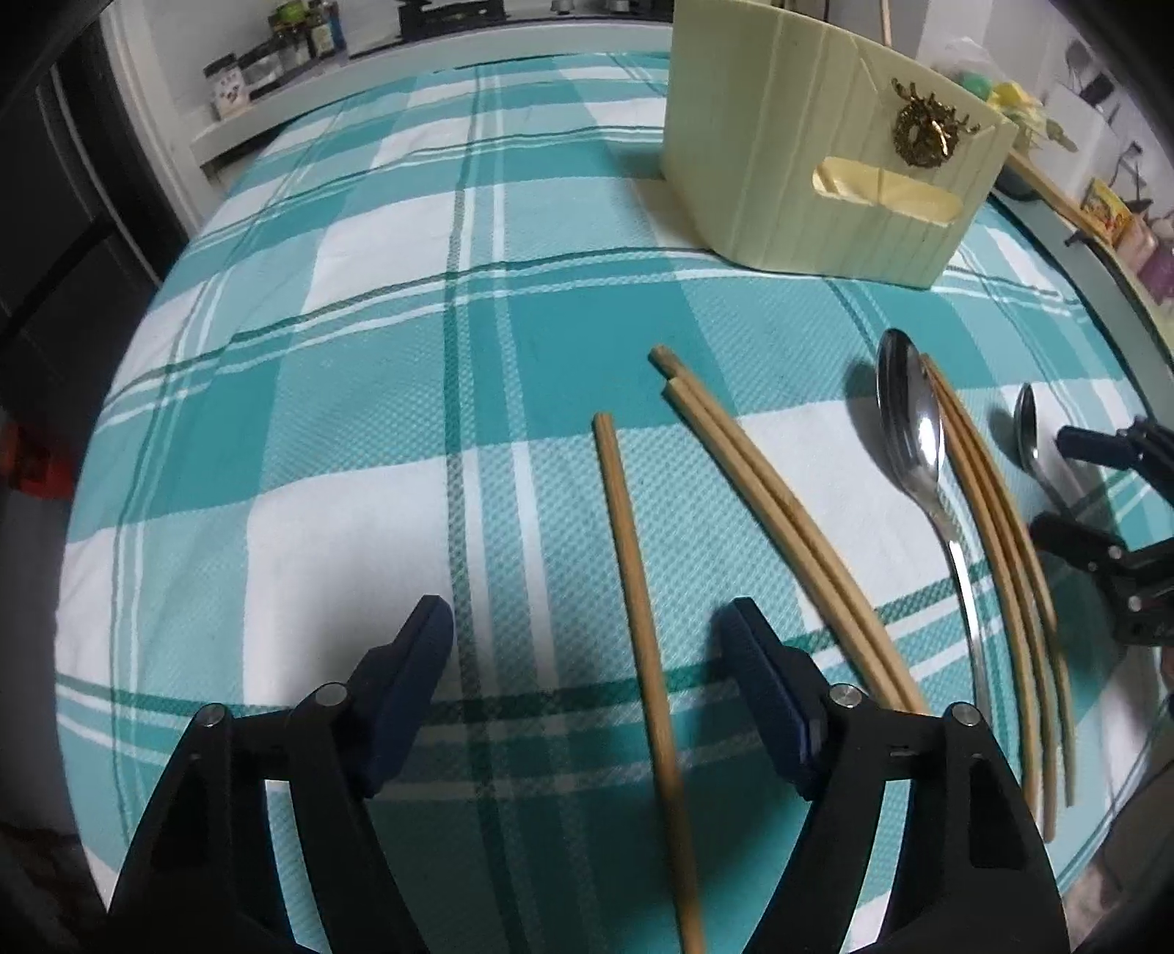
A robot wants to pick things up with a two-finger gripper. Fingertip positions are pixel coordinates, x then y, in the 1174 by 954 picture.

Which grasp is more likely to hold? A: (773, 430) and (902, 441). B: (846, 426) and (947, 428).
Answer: B

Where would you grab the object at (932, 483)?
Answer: [[823, 405], [956, 426]]

